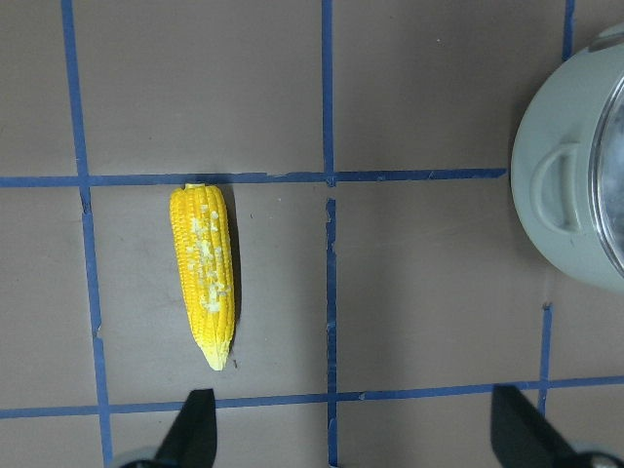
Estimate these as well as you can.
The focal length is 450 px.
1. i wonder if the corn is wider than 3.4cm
yes
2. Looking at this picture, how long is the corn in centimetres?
18.2
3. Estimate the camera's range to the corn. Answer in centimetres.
40.1
